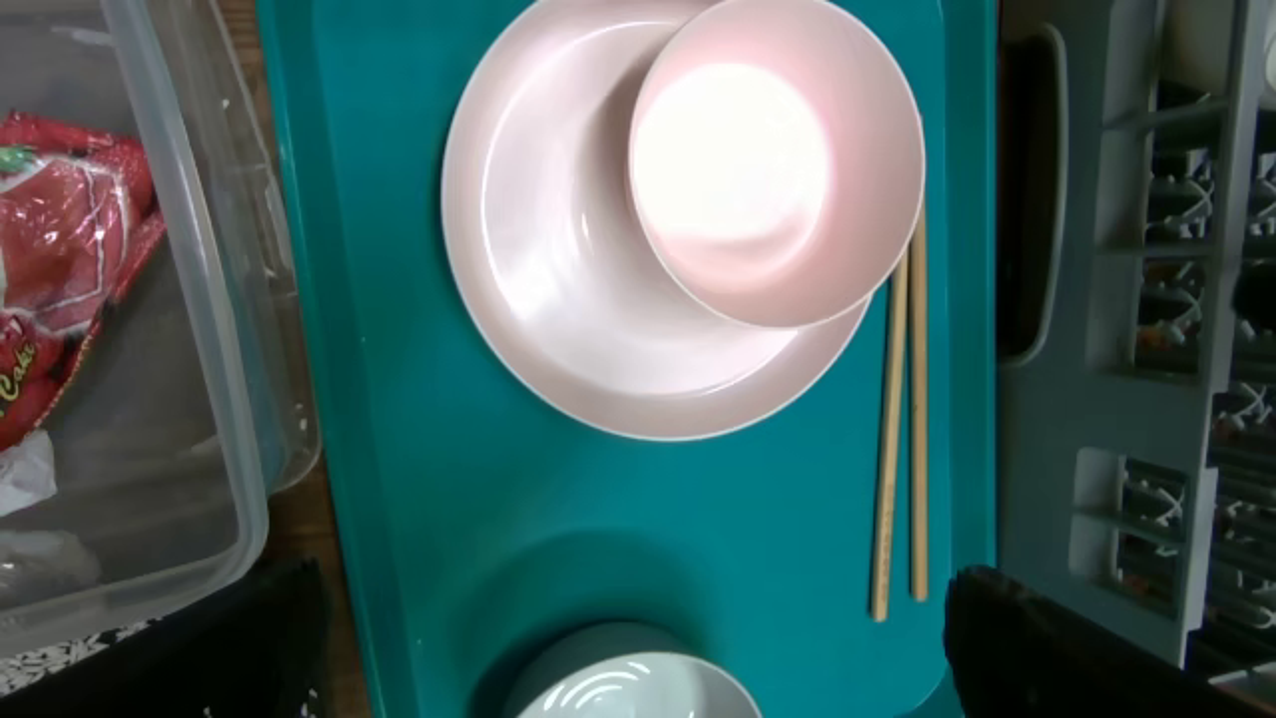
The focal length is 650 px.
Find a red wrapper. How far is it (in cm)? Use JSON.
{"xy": [82, 222], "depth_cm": 20.5}
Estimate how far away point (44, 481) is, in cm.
22.2
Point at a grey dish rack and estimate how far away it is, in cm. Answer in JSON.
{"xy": [1137, 441], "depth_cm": 27.4}
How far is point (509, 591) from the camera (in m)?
0.278
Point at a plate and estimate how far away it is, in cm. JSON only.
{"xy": [644, 365], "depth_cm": 27.6}
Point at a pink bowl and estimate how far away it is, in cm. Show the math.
Location: (778, 152)
Opposite edges: (631, 163), (924, 163)
Apparent size = 924 − 631 = 293 px
Physical size ≈ 11.4 cm
Distance from the camera = focal length × physical size ÷ apparent size = 650 × 11.4 ÷ 293 = 25.3 cm
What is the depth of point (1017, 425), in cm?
32.8
